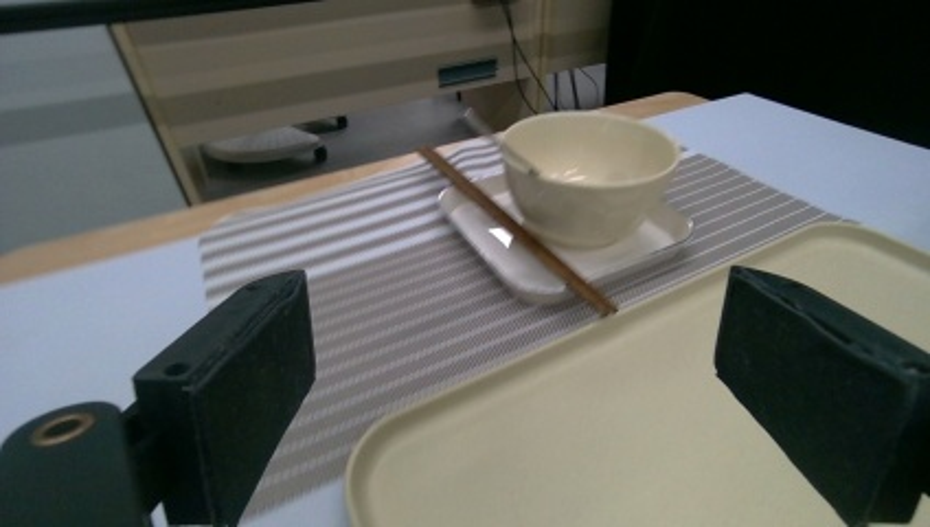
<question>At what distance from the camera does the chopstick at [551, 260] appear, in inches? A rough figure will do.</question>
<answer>12 inches</answer>
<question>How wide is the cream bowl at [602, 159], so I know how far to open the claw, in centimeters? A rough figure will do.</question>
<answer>10 centimeters</answer>
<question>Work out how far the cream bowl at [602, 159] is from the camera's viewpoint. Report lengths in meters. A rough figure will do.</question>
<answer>0.37 meters</answer>
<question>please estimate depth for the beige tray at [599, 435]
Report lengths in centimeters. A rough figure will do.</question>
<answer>22 centimeters</answer>
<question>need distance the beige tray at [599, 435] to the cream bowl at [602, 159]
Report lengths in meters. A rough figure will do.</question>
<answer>0.23 meters</answer>
